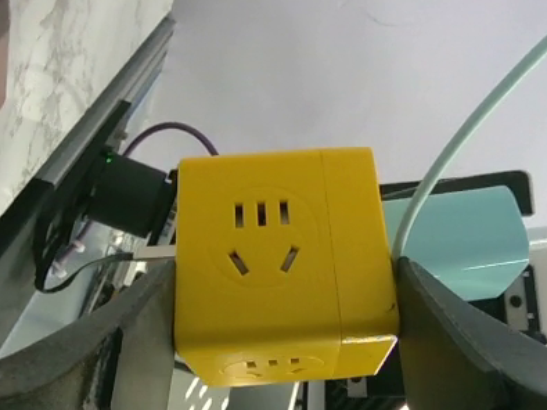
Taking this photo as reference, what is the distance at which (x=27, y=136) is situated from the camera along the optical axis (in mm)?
289

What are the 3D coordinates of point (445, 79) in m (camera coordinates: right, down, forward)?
(0.229, -0.167, 0.715)

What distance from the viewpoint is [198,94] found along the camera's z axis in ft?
2.502

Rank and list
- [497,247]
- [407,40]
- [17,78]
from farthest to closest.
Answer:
[407,40] > [17,78] > [497,247]

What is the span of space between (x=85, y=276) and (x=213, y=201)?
26.68 inches

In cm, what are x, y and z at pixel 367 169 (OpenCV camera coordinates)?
(2.8, -1.0, 15.8)

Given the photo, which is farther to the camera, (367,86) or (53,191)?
(367,86)

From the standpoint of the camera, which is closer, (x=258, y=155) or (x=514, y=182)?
(x=258, y=155)

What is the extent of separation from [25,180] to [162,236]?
15.5cm

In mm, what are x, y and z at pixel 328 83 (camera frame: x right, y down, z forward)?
(75, -164, 733)

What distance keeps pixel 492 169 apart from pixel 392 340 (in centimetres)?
71.7

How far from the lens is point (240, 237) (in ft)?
0.485

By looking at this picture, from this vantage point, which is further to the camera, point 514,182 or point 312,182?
point 514,182

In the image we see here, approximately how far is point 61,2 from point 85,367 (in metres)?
0.227

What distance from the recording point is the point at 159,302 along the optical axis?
123 mm

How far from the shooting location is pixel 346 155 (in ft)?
0.526

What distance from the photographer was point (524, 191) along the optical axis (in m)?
0.245

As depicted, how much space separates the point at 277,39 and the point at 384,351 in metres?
0.613

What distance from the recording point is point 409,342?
127 millimetres

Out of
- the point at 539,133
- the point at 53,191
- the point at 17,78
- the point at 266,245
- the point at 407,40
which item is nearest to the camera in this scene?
the point at 266,245

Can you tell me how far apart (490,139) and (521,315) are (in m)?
0.561

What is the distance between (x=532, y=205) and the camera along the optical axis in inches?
9.64

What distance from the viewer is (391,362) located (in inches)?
10.93
